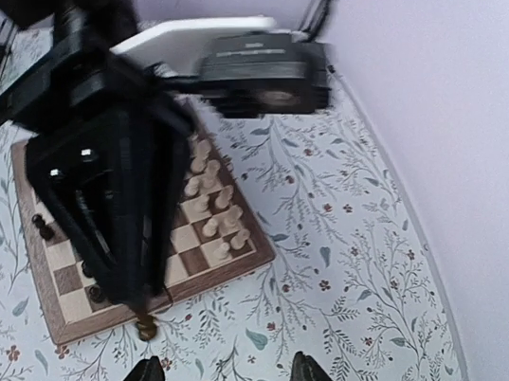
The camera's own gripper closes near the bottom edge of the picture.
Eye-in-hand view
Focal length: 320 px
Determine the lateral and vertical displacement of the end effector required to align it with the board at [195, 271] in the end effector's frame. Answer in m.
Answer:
You'd move 0.031 m to the left and 0.139 m down.
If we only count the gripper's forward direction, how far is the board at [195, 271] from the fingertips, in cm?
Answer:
Estimated 24.3 cm.
